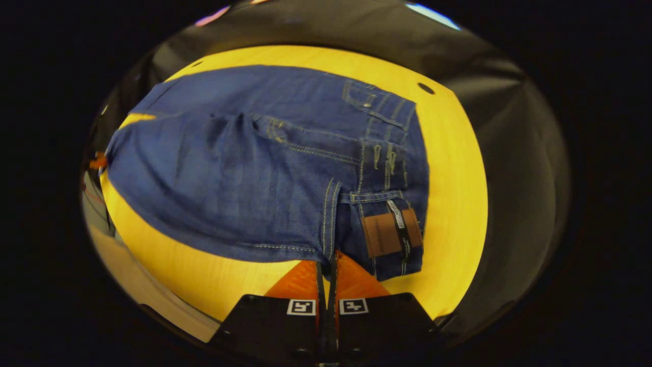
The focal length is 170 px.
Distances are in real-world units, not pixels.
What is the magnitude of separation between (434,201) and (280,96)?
11.86 inches

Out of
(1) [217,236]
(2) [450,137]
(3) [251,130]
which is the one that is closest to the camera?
(1) [217,236]

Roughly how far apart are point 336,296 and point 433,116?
39.9cm

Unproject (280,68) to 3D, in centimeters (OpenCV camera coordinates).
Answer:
(-9.6, -29.4, 25.4)

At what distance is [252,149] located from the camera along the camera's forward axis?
6.96 inches

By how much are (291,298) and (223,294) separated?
0.132m

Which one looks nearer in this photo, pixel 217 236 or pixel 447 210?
pixel 217 236

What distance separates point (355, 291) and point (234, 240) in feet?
0.434

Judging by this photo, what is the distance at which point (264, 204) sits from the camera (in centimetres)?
15.9

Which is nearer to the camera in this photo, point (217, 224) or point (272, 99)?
point (217, 224)

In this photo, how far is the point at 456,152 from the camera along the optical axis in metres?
0.250

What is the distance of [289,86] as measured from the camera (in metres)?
0.236

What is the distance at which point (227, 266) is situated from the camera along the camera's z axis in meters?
0.137

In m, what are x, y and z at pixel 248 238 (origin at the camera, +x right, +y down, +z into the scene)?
(-0.077, 0.058, 0.148)

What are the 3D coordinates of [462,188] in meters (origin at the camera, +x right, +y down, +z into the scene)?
(0.246, 0.001, 0.219)

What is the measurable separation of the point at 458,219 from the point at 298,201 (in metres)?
0.243

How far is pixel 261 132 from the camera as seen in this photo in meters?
0.181

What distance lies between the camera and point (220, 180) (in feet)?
0.531

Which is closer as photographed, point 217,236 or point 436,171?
point 217,236

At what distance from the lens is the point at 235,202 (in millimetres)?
157

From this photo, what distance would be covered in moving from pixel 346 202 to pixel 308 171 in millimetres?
53

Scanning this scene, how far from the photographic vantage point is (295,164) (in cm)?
17.2

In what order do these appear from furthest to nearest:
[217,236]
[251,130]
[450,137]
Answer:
[450,137]
[251,130]
[217,236]
